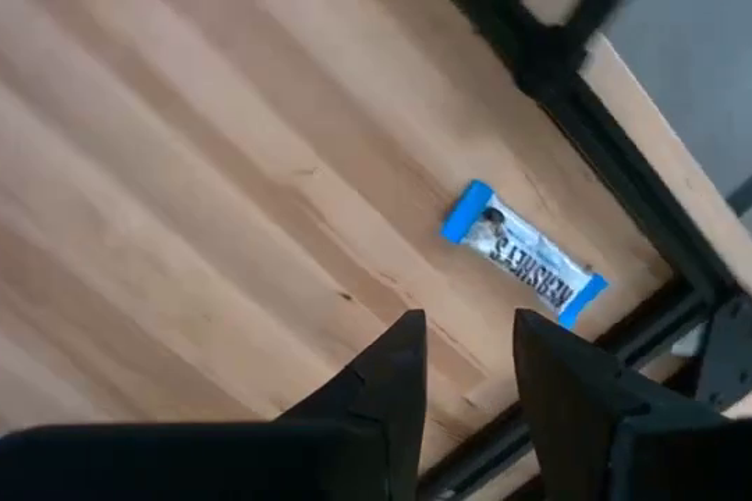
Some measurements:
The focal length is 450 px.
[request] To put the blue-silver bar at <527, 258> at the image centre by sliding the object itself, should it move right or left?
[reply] left
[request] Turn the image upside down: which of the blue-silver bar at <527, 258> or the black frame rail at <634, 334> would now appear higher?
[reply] the black frame rail
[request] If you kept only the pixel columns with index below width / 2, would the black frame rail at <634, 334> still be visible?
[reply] no
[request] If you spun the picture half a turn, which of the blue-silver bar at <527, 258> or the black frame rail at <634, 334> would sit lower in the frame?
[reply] the blue-silver bar
